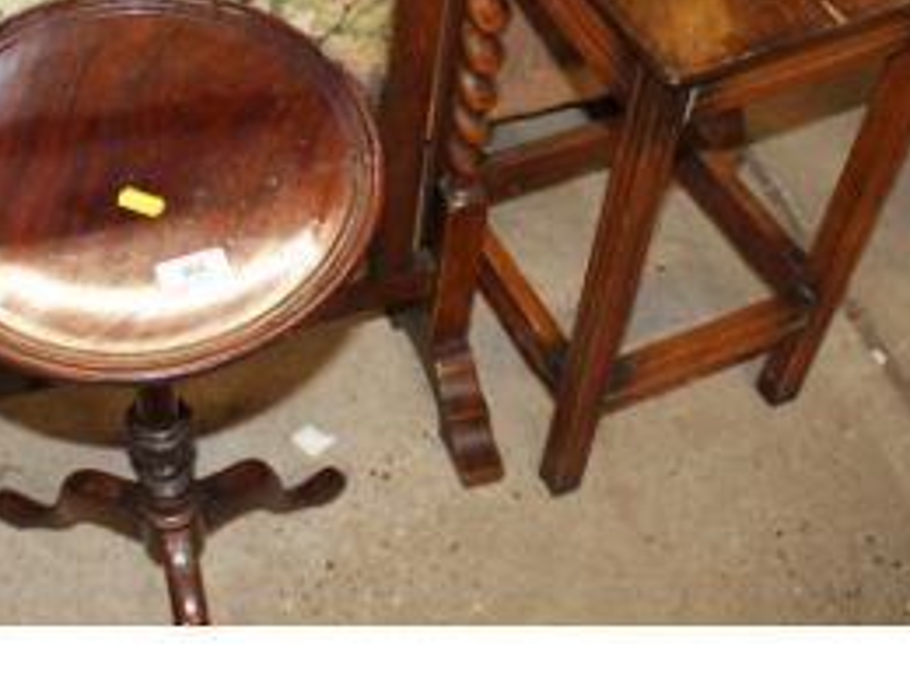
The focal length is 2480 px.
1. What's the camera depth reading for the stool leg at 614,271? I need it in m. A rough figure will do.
2.0 m from the camera.
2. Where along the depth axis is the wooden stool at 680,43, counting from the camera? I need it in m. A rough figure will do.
Around 1.9 m.
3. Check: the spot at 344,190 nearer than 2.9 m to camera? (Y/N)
Y.
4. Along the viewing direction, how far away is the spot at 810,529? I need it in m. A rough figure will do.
Approximately 2.2 m.
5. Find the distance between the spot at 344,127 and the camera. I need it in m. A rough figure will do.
The camera is 1.8 m from the spot at 344,127.
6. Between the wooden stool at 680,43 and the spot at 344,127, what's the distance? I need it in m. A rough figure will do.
The distance is about 0.3 m.
